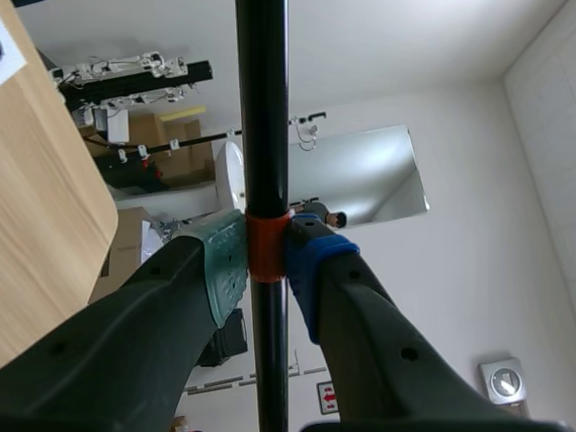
Query: Is the spot at (398, 57) in front of the spot at (344, 12), as seen from the camera? Answer yes or no.
Result: No
Query: Which of these is closer to the viewer: the spot at (565, 203) or the spot at (65, 0)?
Result: The spot at (65, 0)
Query: What is the distance between the camera and the spot at (128, 28)?
Result: 5.6 ft
Query: In this image, is the spot at (550, 320) over 5 ft away from the camera? Answer yes or no.
Result: Yes
Query: Please give distance of the spot at (550, 320) from the spot at (398, 57).
Result: 6.3 ft
Query: What depth does the camera see the spot at (107, 140) at?
Result: 6.7 ft
